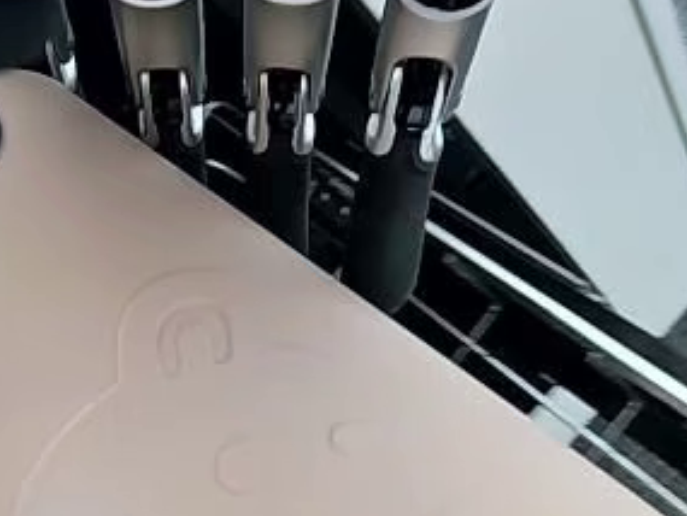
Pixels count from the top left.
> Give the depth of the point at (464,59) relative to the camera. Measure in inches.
4.7 inches
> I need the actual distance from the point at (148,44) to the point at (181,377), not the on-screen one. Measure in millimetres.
53 millimetres
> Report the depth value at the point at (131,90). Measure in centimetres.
12.1 centimetres
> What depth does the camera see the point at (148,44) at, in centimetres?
11.5 centimetres
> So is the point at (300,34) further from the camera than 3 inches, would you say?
Yes
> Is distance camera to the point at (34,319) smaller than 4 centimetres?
No
